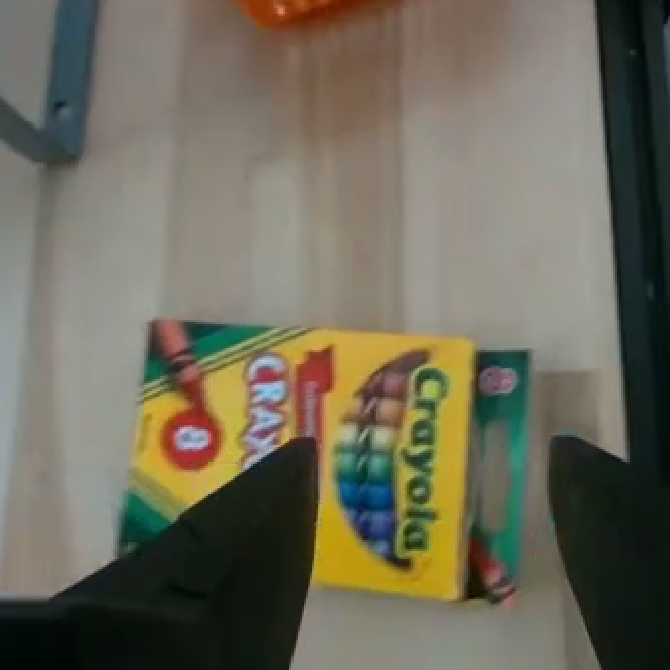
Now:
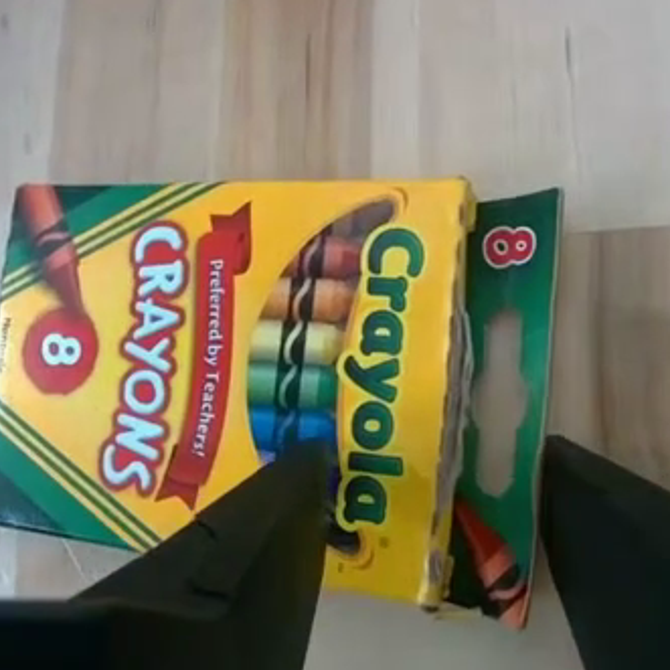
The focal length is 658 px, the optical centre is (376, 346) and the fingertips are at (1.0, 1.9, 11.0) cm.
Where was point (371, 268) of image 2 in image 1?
[415, 392]
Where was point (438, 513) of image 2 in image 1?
[461, 546]
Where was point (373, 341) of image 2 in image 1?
[418, 438]
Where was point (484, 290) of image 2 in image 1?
[483, 406]
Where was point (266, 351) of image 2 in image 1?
[346, 443]
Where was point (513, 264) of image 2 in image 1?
[500, 392]
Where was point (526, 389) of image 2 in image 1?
[512, 472]
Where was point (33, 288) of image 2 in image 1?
[168, 394]
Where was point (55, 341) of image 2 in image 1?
[188, 432]
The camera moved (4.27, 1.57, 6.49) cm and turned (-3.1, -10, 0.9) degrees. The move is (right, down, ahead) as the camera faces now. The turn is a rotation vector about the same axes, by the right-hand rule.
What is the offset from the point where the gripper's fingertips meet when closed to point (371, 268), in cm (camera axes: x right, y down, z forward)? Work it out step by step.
Same point in image 1: (415, 392)
Lens distortion: small
With the camera's turn undone = (415, 392) rotated by (3.1, 10, -0.9) degrees = (533, 355)
Parallax in x = 533 - 371 = 162 px
Pixels from centre = 533 - 376 = 157 px
Depth = (focal length * move right - pixels from centre * move ahead) / parallax = (658 * 4.27 - 157 * 6.49) / 162 = (2809.66 - 1018.93) / 162 = 1790.73 / 162 = 11.1 cm
Right of the camera = (x - centre x) * depth / focal length = (371 - 376) * 11.1 / 658 = -0.1 cm
Down from the camera = (y - centre y) * depth / focal length = (268 - 346) * 11.1 / 658 = -1.3 cm
Offset = (right, down, depth) - fingertips = (-0.1, -1.3, 11.1) - (1.0, 1.9, 11.0) = (-1.1, -3.2, 0.1) cm
Between the fingers? no
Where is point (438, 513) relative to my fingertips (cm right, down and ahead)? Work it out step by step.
Same point in image 1: (461, 546)
Lens distortion: small
With the camera's turn undone = (461, 546) rotated by (3.1, 10, -0.9) degrees = (582, 512)
Parallax in x = 582 - 438 = 144 px
Pixels from centre = 582 - 376 = 206 px
Depth = (focal length * move right - pixels from centre * move ahead) / parallax = (658 * 4.27 - 206 * 6.49) / 144 = (2809.66 - 1336.94) / 144 = 1472.72 / 144 = 10.2 cm
Right of the camera = (x - centre x) * depth / focal length = (438 - 376) * 10.2 / 658 = 1.0 cm
Down from the camera = (y - centre y) * depth / focal length = (513 - 346) * 10.2 / 658 = 2.6 cm
Offset = (right, down, depth) - fingertips = (1.0, 2.6, 10.2) - (1.0, 1.9, 11.0) = (0.0, 0.7, -0.8) cm
Between the fingers? yes
